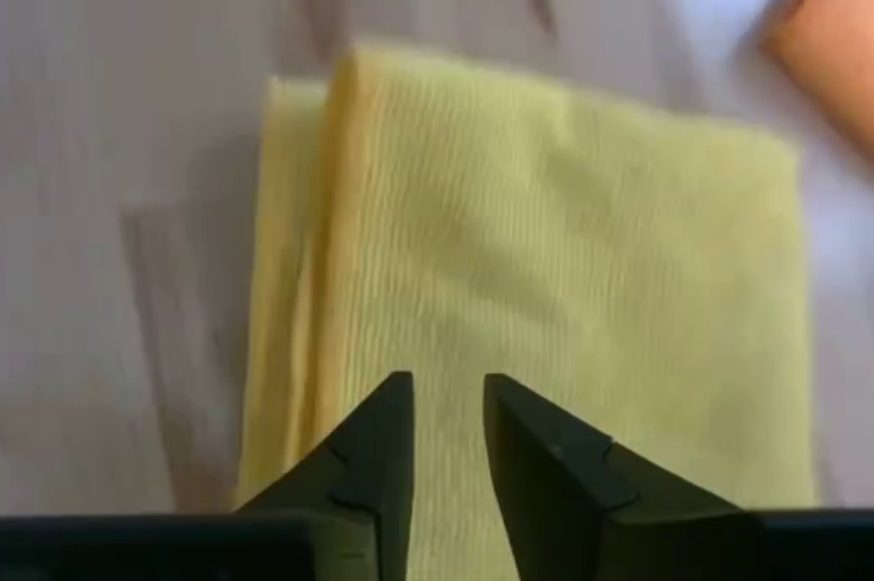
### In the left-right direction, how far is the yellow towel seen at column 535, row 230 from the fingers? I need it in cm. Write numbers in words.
two centimetres to the right

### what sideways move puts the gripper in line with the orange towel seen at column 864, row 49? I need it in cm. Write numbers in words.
thirteen centimetres to the right

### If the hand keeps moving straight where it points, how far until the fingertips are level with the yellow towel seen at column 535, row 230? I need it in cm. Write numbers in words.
four centimetres

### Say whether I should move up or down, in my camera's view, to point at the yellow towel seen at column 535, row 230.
up

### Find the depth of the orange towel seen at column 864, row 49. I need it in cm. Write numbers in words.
seventeen centimetres

